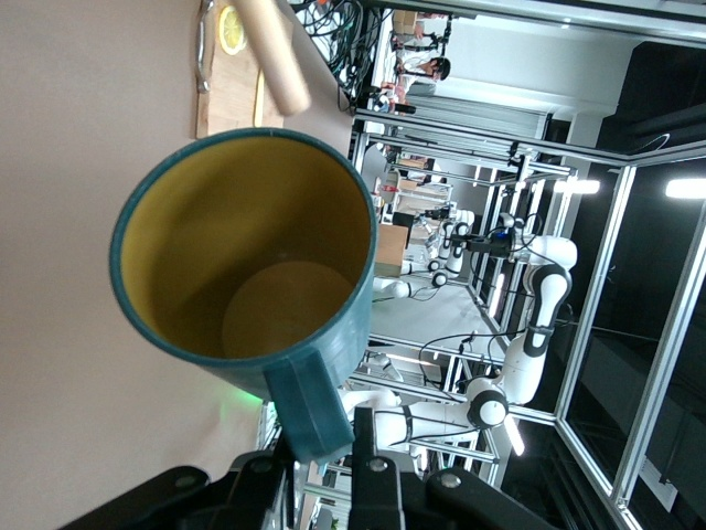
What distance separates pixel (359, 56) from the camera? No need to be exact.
158 centimetres

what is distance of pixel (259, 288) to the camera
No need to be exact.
17 centimetres

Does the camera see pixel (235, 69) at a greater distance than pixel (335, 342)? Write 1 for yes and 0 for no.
1

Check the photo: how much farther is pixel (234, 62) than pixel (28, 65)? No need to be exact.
30 centimetres

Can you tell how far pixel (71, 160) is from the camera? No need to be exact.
39 centimetres

